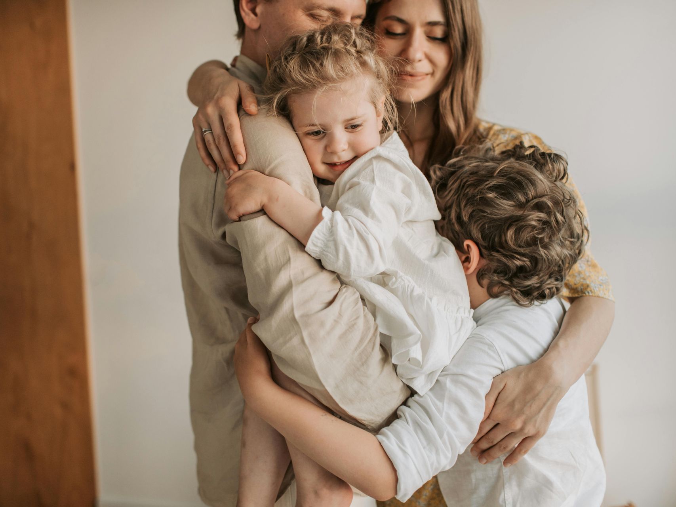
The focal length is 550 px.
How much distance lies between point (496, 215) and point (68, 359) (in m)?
2.44

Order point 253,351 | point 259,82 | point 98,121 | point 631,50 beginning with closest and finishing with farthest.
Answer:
1. point 253,351
2. point 259,82
3. point 631,50
4. point 98,121

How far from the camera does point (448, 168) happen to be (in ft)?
4.34

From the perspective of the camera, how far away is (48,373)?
2.79 metres

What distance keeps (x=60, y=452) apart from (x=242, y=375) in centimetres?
238

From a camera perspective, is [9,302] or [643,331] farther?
[9,302]

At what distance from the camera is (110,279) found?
8.88 feet

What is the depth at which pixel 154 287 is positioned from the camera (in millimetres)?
2674

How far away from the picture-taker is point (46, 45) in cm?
254

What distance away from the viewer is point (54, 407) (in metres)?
2.83

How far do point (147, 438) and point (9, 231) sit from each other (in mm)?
1258

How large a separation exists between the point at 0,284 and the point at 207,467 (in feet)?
6.40

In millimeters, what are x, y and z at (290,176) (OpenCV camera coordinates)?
(-87, -141, 1001)

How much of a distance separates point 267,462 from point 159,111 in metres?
1.87

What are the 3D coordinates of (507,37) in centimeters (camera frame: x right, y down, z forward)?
(67, -86, 219)

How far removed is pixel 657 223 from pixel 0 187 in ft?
9.75

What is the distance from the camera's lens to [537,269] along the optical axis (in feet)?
3.86

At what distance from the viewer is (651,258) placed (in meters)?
2.26

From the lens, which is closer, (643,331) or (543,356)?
(543,356)

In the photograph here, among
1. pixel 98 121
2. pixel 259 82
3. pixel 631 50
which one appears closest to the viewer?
pixel 259 82

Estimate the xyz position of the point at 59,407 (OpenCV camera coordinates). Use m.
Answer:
(-1.46, 0.81, 2.83)

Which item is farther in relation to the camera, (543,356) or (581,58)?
(581,58)

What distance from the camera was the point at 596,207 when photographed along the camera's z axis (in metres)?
2.27
